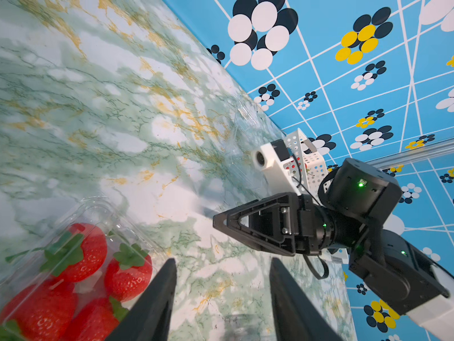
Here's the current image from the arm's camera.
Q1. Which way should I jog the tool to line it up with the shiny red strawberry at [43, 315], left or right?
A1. Left

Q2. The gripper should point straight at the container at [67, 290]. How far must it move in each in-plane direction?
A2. Left by 4.4 inches and down by 2.1 inches

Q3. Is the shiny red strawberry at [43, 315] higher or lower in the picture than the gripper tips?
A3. Lower

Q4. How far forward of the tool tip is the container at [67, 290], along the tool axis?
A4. 0.9 inches

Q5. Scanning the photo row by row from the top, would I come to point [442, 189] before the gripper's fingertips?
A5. Yes

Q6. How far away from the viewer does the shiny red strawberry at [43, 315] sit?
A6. 4.8 inches

